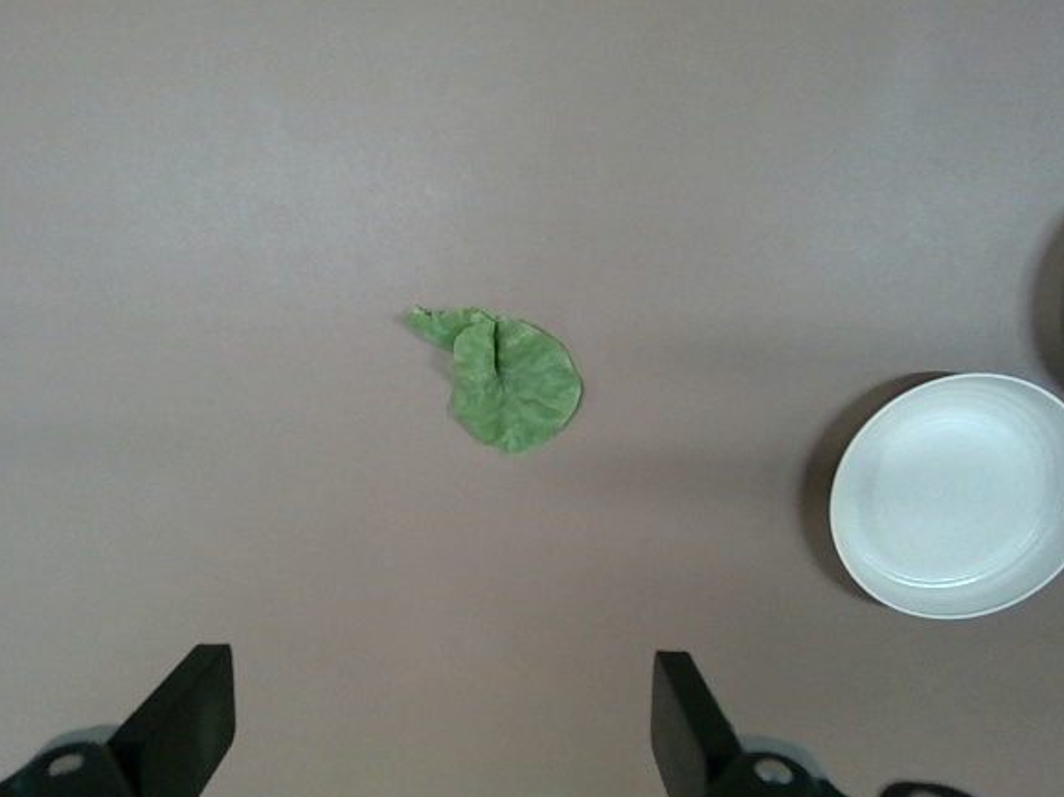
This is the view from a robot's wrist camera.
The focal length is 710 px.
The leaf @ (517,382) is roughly 8.8 cm across.
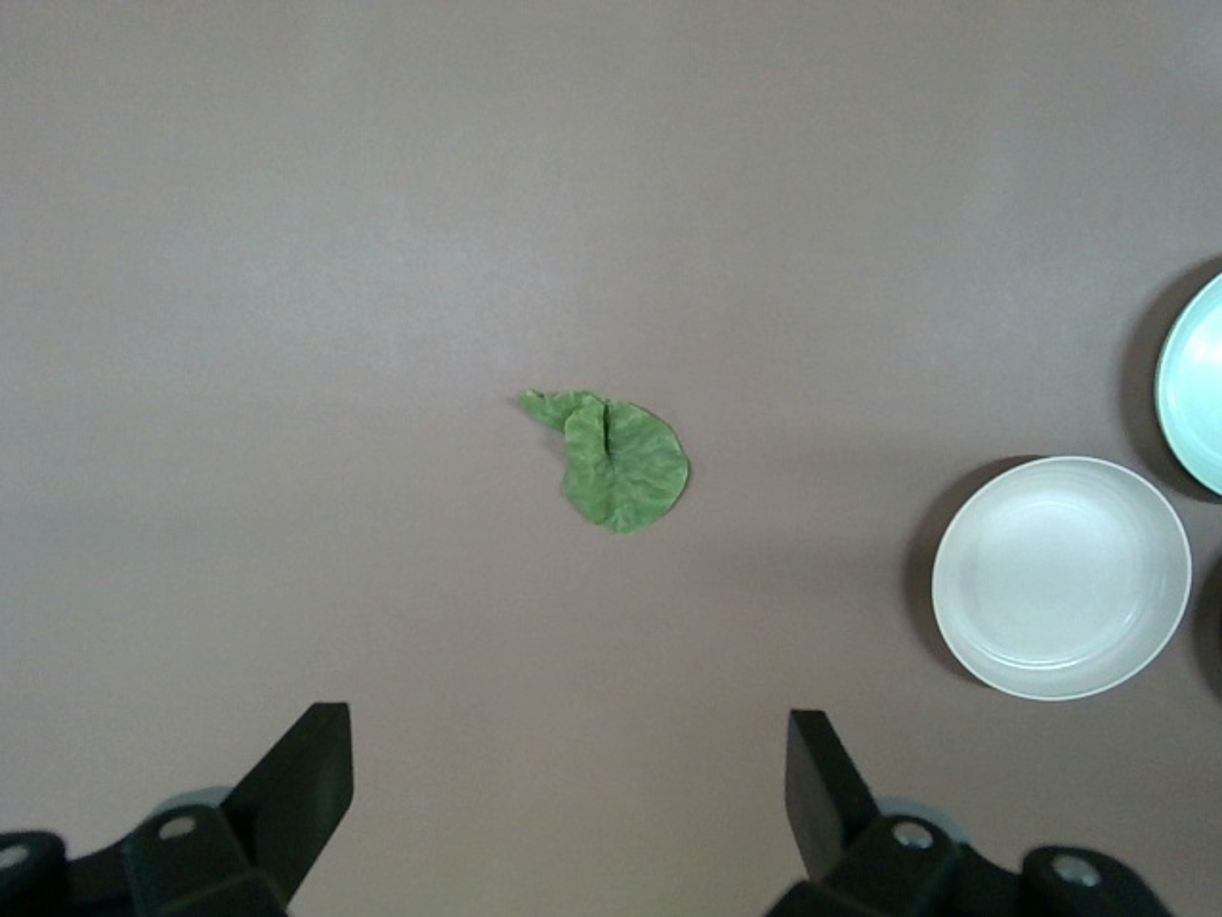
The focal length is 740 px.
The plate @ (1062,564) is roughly 19.6 cm across.
